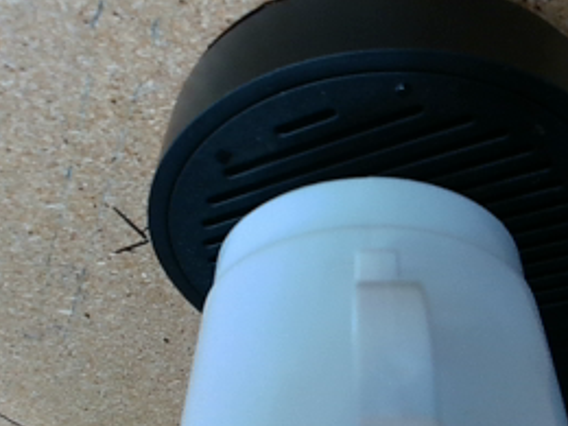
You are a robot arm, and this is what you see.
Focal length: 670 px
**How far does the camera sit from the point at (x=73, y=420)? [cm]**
32.4cm or so.

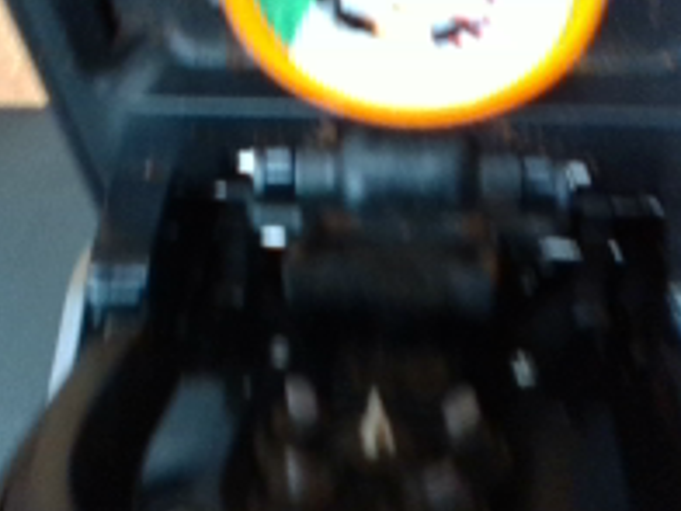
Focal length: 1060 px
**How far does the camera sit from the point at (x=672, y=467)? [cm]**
14.6cm or so.

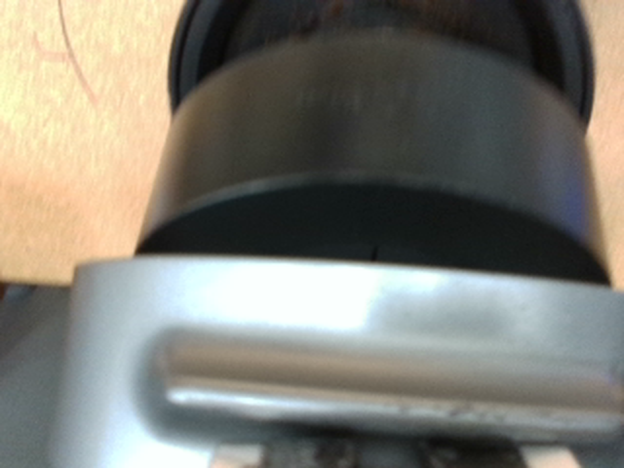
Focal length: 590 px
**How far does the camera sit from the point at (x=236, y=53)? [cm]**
17.2cm or so.

